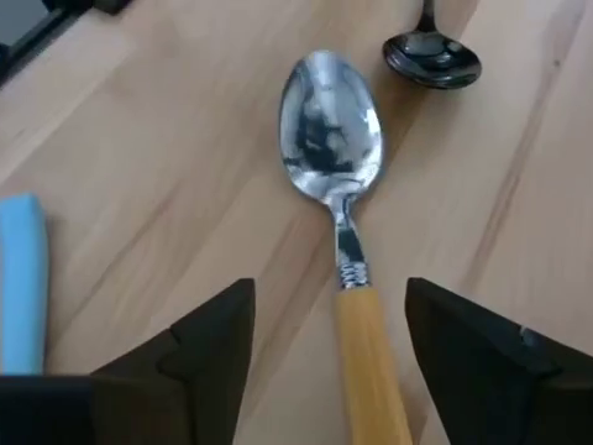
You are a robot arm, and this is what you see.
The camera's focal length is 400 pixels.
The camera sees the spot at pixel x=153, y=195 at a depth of 16.0 cm.
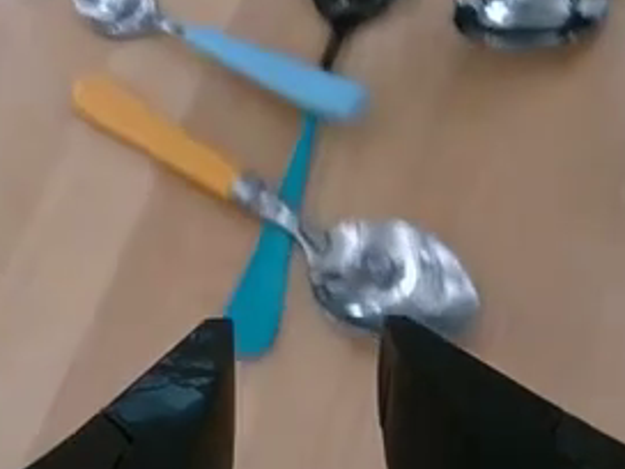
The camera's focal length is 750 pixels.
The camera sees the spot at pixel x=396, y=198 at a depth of 26.6 cm.
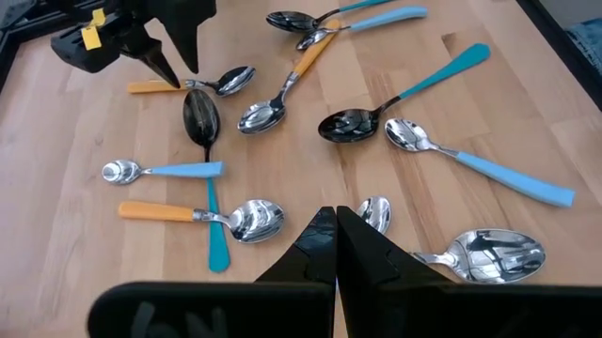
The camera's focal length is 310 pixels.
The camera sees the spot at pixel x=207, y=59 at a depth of 40.5 cm.
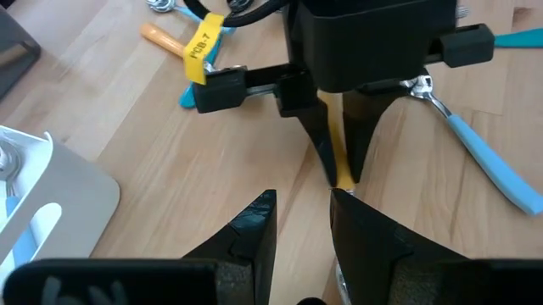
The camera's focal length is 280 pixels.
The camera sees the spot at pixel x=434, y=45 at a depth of 16.3 cm.
